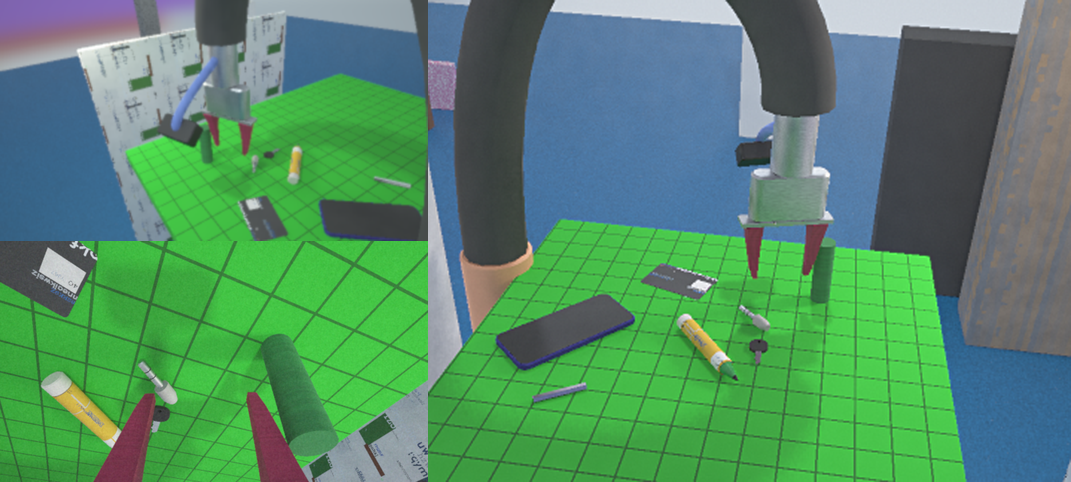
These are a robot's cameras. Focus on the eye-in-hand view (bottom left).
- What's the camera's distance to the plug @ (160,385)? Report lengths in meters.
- 0.191 meters.
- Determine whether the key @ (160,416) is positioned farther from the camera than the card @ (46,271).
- Yep.
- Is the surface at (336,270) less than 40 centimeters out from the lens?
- Yep.
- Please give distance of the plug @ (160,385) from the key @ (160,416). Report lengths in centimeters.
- 5.1 centimeters.
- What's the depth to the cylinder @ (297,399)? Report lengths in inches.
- 4.8 inches.
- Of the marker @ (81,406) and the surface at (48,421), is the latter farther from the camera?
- Yep.
